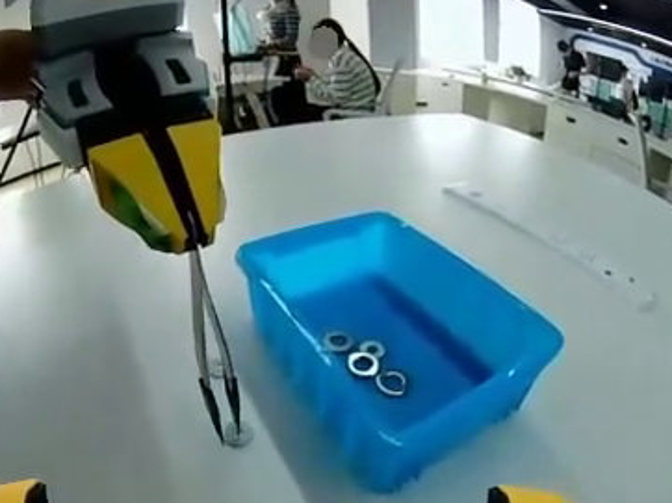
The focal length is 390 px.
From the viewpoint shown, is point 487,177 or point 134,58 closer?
point 134,58

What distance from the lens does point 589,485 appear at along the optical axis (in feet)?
0.497

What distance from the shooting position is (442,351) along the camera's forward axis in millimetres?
238

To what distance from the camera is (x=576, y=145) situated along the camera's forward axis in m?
2.118

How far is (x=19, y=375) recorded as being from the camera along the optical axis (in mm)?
195

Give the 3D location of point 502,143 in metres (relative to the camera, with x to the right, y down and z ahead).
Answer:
(0.377, -0.250, 0.809)

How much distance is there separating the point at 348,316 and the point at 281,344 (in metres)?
0.062

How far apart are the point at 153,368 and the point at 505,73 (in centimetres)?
583.3

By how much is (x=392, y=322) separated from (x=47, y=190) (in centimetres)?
63.8

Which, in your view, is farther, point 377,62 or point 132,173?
point 377,62

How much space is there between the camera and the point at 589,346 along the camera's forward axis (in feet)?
0.818

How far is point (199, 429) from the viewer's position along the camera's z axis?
0.591 feet

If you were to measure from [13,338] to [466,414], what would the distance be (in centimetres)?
31.9

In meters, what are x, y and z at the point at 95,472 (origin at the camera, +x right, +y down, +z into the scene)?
(-0.119, 0.109, 0.146)

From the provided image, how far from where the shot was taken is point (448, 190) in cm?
49.6

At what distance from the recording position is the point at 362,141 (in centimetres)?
70.7

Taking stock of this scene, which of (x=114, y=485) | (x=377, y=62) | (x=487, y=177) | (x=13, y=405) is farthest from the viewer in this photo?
(x=377, y=62)

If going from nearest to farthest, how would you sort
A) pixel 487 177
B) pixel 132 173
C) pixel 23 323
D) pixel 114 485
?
pixel 132 173 < pixel 114 485 < pixel 23 323 < pixel 487 177

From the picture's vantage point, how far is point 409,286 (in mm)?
281

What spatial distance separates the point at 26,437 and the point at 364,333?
0.735ft

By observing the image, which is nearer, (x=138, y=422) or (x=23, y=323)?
(x=138, y=422)

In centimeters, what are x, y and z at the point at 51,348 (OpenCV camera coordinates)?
(-20.4, 6.4, 22.2)

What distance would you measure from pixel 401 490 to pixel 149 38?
253mm
